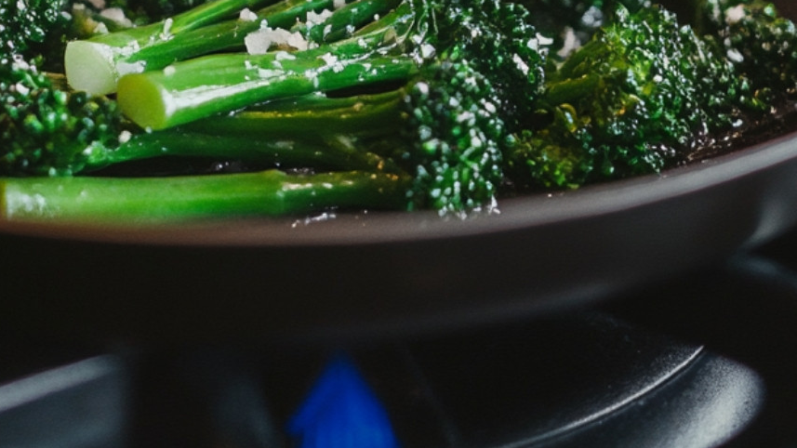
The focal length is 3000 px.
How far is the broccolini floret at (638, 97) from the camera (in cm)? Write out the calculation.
Edges: (516, 180), (685, 25)
Physical span ≈ 5.0 cm
Apparent span = √((685 - 516)² + (180 - 25)²) = 229 px
Depth = focal length · physical span / apparent span = 3000 · 5.0 / 229 = 65.5 cm
